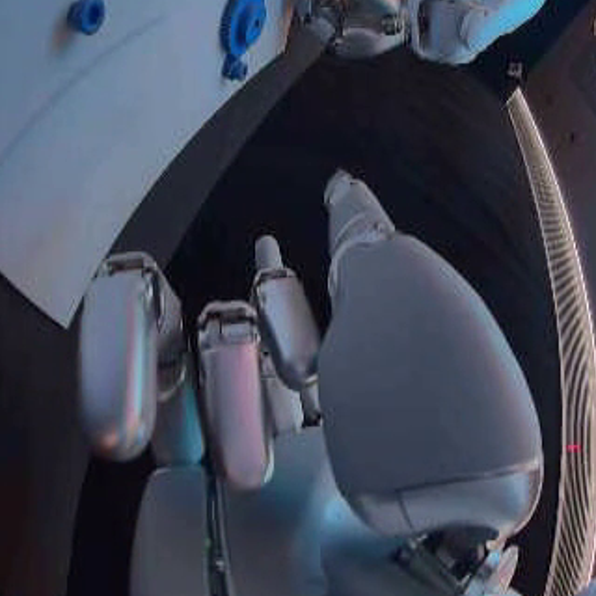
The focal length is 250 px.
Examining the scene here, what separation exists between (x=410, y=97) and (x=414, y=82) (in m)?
0.174

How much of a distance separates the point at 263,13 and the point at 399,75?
4.408 ft

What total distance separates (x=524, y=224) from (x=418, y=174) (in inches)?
29.74

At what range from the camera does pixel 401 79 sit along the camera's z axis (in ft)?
3.602

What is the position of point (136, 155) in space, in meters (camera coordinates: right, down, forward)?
(-0.126, -0.083, 0.161)

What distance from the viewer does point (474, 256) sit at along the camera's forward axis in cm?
82.0

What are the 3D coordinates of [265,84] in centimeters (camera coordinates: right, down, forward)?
(-6.2, -26.8, 34.4)

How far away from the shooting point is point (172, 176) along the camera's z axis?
0.234m

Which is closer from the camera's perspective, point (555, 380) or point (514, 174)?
point (555, 380)

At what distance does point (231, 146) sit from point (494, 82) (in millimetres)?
2774

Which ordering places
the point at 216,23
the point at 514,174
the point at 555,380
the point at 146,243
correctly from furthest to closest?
1. the point at 514,174
2. the point at 555,380
3. the point at 146,243
4. the point at 216,23

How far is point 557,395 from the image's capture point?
2.344ft

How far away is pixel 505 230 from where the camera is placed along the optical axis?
916 mm

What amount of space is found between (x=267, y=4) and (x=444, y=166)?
1029 mm

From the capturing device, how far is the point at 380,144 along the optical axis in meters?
0.884

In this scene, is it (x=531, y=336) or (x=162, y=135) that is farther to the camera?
(x=531, y=336)

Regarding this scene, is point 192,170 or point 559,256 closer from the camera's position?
point 192,170

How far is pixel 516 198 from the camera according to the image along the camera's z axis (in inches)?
40.43

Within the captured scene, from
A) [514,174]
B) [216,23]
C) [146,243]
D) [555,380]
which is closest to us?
[216,23]

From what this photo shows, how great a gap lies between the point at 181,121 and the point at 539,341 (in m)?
1.336

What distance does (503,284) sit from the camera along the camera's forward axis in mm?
816

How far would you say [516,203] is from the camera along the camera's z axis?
3.320 feet

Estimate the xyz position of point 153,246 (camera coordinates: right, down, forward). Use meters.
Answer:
(-0.160, -0.042, 0.254)
